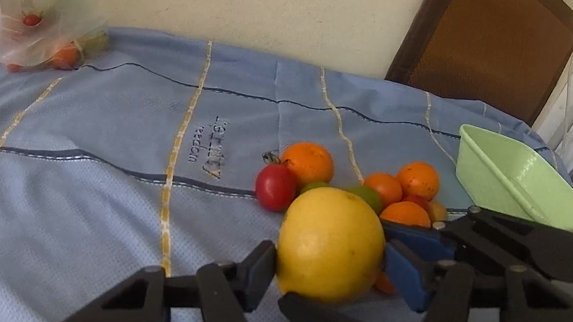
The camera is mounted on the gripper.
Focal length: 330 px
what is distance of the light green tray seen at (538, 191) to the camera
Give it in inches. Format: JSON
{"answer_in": 15.3}

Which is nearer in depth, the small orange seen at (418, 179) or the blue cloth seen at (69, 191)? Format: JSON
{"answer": "blue cloth"}

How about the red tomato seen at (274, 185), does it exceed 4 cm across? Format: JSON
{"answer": false}

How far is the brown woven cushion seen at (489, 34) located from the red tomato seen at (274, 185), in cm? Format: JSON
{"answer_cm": 42.9}

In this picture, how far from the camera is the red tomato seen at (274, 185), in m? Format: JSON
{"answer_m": 0.205}

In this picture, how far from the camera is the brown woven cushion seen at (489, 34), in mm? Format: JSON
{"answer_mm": 441}

